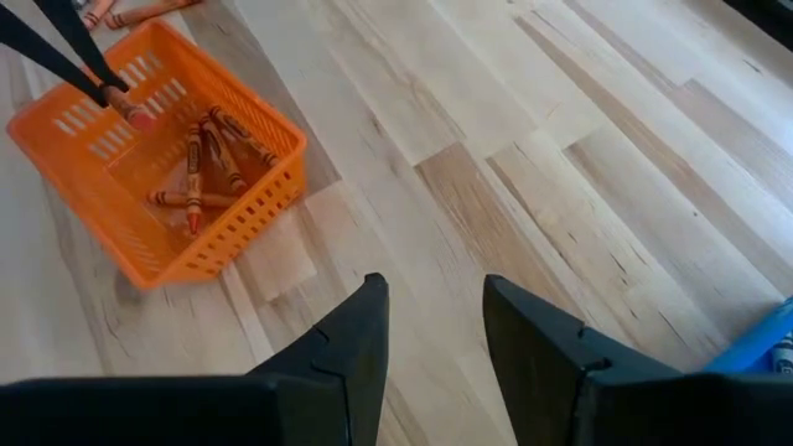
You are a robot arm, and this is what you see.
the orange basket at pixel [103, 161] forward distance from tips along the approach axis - 17.9 centimeters
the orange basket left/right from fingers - Left: 22.2 centimeters
